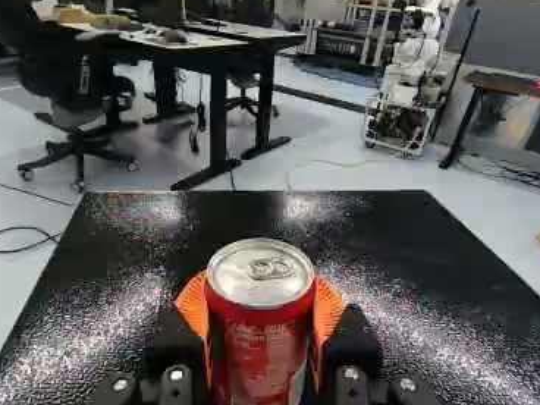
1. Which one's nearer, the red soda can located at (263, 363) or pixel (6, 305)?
Should be the red soda can located at (263, 363).
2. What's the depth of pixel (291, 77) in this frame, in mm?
Around 5093 millimeters.
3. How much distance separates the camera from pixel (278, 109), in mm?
I'd say 3729 millimeters.
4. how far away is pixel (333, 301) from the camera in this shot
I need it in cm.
Pixel (333, 301) sits about 16.7 centimeters away.
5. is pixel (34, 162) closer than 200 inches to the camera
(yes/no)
Yes.
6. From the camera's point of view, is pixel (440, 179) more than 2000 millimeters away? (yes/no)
Yes.
